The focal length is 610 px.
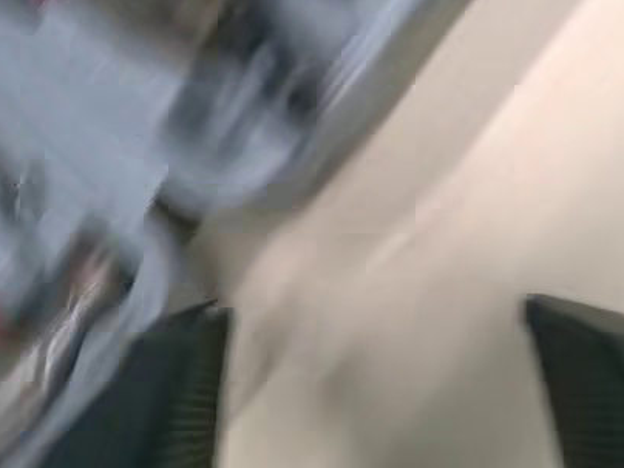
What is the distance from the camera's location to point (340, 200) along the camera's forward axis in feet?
0.422

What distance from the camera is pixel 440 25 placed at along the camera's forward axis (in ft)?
0.413

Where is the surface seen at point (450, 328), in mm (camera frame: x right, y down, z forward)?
(26, 18, 112)

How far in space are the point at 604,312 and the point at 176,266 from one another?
8.2cm

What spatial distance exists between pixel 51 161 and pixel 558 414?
0.403 feet

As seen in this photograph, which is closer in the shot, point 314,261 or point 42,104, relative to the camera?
point 314,261

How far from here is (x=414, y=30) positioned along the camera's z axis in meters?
0.123

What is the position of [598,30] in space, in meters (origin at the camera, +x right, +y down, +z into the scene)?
(0.055, -0.039, 0.117)

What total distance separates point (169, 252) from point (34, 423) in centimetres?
4.8

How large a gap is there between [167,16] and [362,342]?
0.086 meters

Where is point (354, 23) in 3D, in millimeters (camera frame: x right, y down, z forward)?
(9, -43, 125)

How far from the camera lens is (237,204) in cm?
12.5

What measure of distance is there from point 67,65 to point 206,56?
40 mm

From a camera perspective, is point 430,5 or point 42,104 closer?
point 430,5

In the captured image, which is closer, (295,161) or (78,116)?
(295,161)

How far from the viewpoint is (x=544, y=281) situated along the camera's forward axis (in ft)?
0.352

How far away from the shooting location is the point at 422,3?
4.74 inches

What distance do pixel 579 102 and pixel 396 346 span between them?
5.8 centimetres

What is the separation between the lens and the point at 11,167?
0.499 feet

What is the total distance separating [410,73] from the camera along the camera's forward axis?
12.7 centimetres

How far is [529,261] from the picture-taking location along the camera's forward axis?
0.360ft
